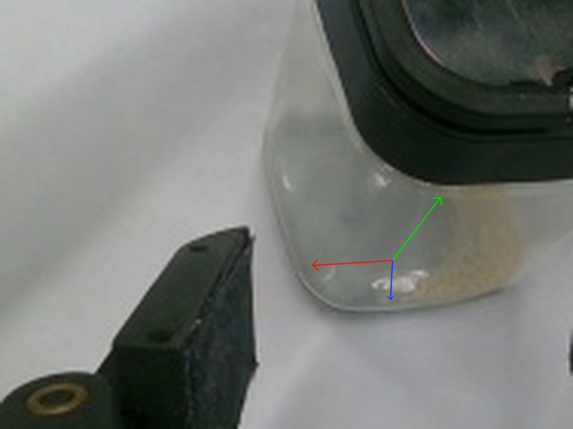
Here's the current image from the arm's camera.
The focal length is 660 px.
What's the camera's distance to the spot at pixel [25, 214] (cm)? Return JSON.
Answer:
{"value_cm": 17.9}
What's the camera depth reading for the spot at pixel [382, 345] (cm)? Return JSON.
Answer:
{"value_cm": 17.8}
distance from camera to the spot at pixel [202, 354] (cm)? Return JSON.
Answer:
{"value_cm": 7.9}
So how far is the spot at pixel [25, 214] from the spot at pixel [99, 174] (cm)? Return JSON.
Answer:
{"value_cm": 2.2}
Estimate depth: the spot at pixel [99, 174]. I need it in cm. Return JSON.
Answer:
{"value_cm": 18.9}
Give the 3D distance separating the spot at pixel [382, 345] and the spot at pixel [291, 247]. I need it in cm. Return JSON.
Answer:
{"value_cm": 3.7}
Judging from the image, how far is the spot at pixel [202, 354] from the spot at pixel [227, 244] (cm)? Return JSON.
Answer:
{"value_cm": 2.6}
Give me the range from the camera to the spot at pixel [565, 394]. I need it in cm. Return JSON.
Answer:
{"value_cm": 18.1}
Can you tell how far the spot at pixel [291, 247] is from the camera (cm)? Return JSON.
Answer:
{"value_cm": 18.1}
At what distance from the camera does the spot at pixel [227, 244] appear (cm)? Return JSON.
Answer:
{"value_cm": 10.2}
